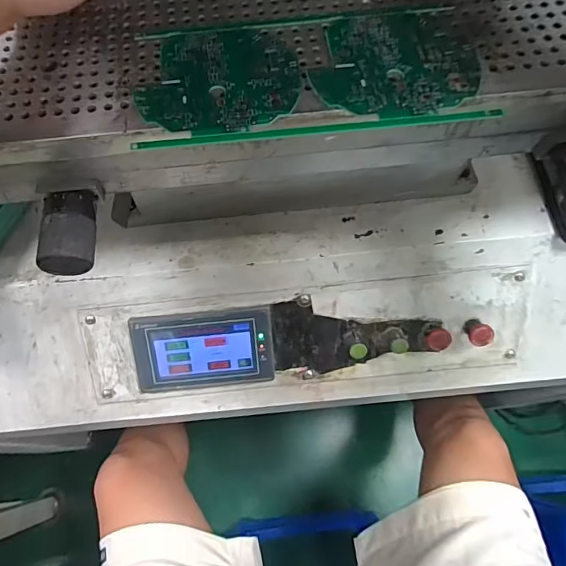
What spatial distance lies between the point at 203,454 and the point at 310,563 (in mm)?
299

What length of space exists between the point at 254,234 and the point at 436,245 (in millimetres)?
172

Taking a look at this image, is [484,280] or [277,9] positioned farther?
[484,280]

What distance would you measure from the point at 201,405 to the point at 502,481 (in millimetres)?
417

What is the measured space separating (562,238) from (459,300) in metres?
0.108

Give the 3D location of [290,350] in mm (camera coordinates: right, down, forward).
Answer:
(4, 64, 463)

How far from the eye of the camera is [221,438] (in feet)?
3.512

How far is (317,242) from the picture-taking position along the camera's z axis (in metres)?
0.431

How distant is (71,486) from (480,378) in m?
0.940

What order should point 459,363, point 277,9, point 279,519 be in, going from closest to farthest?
point 277,9 → point 459,363 → point 279,519

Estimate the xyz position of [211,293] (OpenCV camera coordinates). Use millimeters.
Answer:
(-71, 8, 423)

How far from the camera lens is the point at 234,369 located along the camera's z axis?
1.518 ft

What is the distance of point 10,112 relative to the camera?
236 mm

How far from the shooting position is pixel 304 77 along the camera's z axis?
0.254 metres

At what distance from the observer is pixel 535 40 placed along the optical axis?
273 mm

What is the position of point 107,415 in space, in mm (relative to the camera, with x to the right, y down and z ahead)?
(-191, 139, 479)

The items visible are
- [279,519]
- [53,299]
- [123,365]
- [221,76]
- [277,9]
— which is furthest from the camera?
[279,519]

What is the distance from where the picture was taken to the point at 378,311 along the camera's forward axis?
1.498 ft

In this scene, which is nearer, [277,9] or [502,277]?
[277,9]

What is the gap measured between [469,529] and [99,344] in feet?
1.559

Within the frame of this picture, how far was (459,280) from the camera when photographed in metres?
0.455

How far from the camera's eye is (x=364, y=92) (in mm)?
251

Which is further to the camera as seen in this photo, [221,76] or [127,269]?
[127,269]
